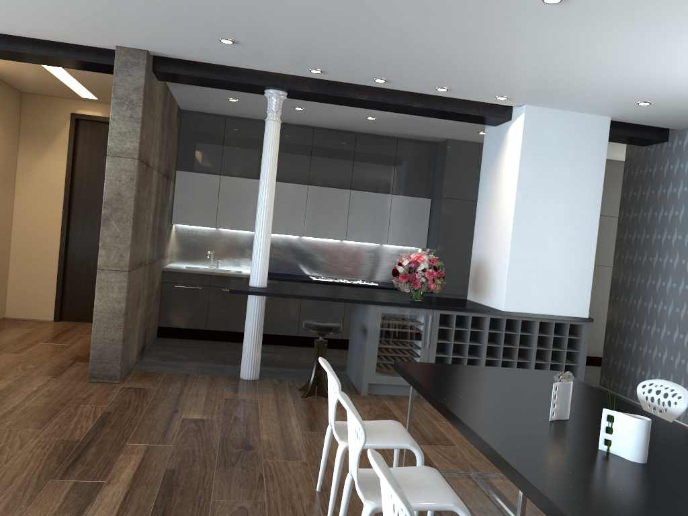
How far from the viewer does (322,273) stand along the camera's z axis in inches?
344

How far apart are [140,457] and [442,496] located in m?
2.12

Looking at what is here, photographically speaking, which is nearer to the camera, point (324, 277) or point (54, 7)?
point (54, 7)

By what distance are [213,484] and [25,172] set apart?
20.0 feet

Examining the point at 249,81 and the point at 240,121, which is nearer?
the point at 249,81

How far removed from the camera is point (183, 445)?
4052mm

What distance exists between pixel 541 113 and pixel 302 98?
2408 mm

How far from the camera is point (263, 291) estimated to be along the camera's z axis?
5.62m

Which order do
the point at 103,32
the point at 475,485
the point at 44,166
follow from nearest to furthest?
the point at 475,485 < the point at 103,32 < the point at 44,166

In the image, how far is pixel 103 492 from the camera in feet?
10.7

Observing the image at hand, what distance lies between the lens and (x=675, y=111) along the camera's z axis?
221 inches

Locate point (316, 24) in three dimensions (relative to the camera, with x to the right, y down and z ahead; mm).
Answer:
(-192, -1652, 4215)

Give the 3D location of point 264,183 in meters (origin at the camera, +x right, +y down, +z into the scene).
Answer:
(-0.79, -0.75, 5.93)

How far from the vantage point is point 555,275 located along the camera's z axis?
238 inches

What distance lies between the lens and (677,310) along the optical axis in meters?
6.11

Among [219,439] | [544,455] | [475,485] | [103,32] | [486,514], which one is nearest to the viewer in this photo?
[544,455]

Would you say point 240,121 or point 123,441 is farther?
point 240,121

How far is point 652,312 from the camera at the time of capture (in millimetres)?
6474

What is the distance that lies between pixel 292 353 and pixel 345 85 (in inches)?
134

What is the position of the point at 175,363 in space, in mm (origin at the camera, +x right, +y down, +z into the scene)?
(-1799, 1127, 6345)

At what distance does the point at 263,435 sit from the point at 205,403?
863 millimetres

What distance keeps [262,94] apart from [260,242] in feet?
5.03

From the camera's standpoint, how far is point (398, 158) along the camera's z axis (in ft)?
27.7
